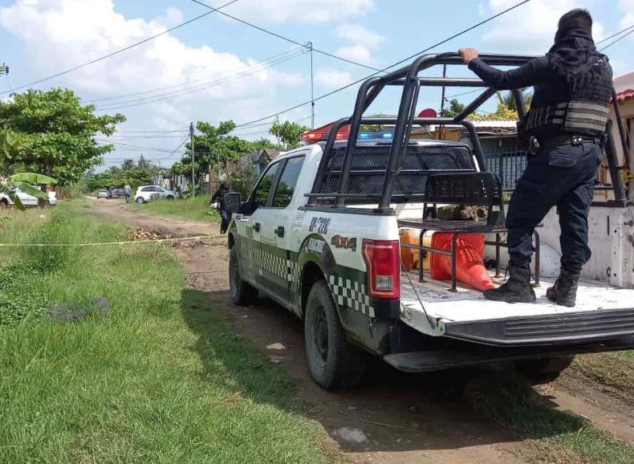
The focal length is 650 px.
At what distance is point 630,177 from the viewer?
16.7 ft

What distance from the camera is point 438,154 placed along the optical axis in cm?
605

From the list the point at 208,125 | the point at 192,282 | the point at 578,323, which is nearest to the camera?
the point at 578,323

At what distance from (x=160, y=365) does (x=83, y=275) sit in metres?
4.15

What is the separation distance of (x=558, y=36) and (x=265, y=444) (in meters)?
3.03

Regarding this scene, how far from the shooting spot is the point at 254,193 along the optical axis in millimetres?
7269

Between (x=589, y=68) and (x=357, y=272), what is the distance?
1.85m

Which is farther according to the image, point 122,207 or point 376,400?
point 122,207

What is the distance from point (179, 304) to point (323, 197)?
3.14m

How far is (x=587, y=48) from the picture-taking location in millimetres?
4006

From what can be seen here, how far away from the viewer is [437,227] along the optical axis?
4817mm

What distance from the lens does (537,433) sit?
4.09 metres

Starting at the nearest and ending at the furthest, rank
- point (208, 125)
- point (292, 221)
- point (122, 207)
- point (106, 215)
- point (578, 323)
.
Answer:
point (578, 323), point (292, 221), point (106, 215), point (122, 207), point (208, 125)

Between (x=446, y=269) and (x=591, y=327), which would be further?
(x=446, y=269)

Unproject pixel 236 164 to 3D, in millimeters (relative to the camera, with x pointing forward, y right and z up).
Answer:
(32498, -4034, 3341)

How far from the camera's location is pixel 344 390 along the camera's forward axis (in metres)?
4.80

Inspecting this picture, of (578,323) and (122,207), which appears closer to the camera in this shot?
(578,323)

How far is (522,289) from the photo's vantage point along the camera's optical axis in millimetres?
4120

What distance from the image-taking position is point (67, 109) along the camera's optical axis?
29.0 meters

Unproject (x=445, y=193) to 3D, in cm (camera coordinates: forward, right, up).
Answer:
(560, 109, 32)

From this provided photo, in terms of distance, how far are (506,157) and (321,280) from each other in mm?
6414

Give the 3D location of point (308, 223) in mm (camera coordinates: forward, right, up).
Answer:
(5126, -68, 66)

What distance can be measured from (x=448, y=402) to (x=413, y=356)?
1029 mm
